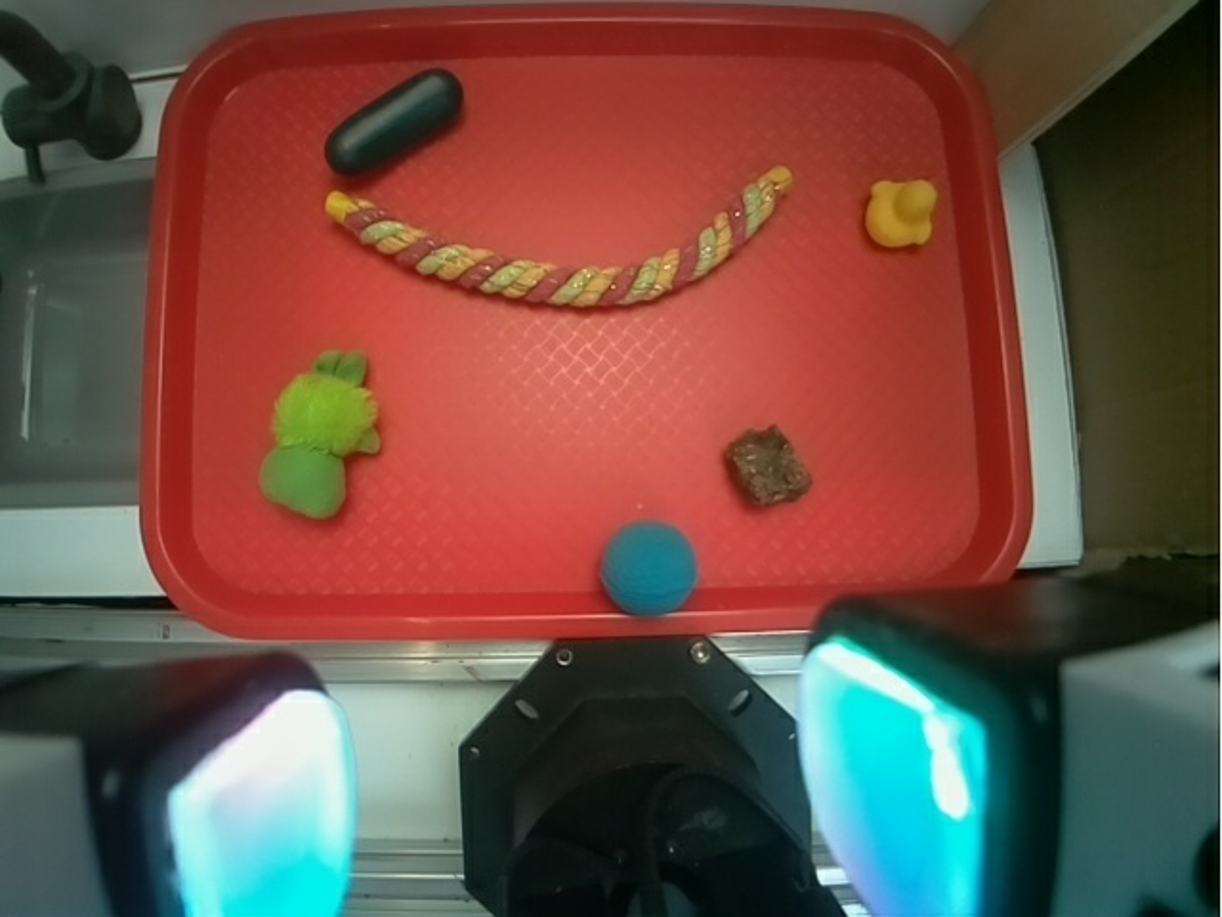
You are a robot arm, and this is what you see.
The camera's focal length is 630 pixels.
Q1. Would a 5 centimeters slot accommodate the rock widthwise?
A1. yep

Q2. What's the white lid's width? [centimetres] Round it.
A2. I can't see the white lid here.

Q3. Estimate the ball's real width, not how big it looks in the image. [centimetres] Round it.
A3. 4 centimeters

